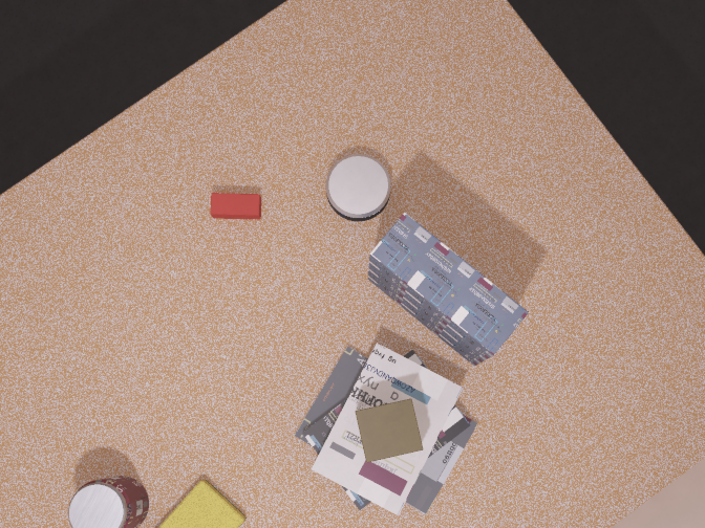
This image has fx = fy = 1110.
**Question:** what is the distance from camera to the can at x=358, y=188 minus the distance to the box at x=443, y=291
**Answer:** about 0.7 feet

**Question:** Estimate the true distance between the book at x=375, y=390 and the box at x=443, y=291.
**Answer:** about 0.6 feet

**Question:** How far are the surface at x=124, y=503 and the can at x=358, y=188 from each other?
**Answer:** about 1.6 feet

**Question:** Depth estimate for the jar at x=109, y=504, please.
**Answer:** about 4.2 feet

**Question:** how far apart the surface at x=107, y=480 and the jar at x=109, y=504
**Answer:** about 0.1 feet

**Question:** What's the distance to the book at x=375, y=390 from the camera position?
**Answer:** about 4.5 feet

**Question:** What depth does the camera see the surface at x=277, y=192 at?
**Answer:** about 4.8 feet

